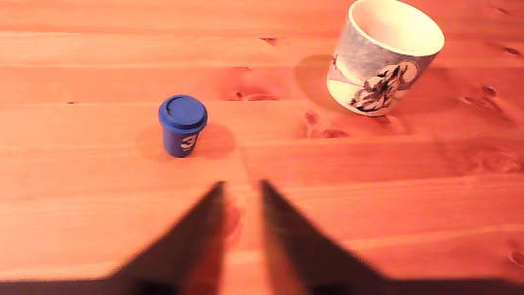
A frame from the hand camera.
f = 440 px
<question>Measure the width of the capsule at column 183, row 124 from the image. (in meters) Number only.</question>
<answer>0.031</answer>
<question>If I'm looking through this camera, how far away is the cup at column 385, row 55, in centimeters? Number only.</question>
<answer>35.8</answer>
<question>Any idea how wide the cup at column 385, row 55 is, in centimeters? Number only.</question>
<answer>7.4</answer>
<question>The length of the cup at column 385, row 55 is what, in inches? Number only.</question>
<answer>4.4</answer>
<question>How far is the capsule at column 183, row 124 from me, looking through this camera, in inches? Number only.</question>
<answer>12.2</answer>
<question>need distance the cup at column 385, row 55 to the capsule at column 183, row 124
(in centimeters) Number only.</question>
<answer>17.5</answer>
